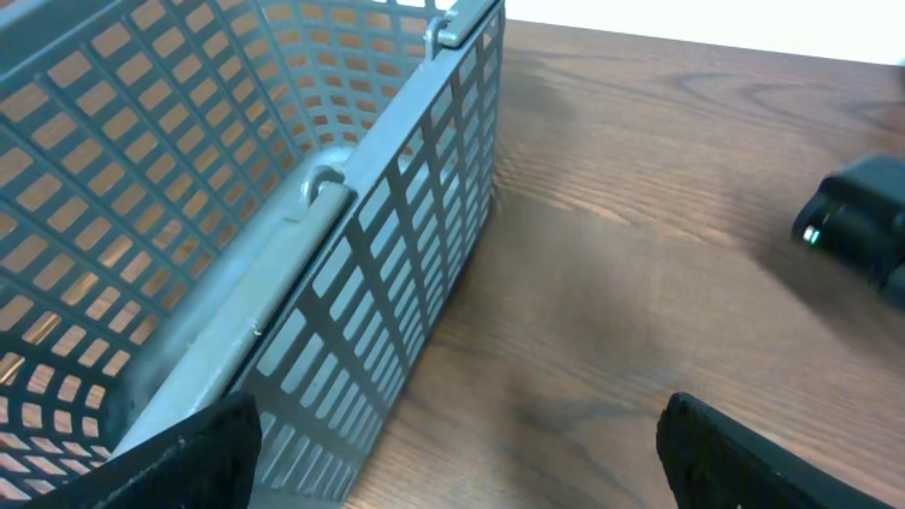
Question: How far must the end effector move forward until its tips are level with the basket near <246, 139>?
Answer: Approx. 37.5 cm

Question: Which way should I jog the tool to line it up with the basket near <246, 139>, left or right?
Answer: Left

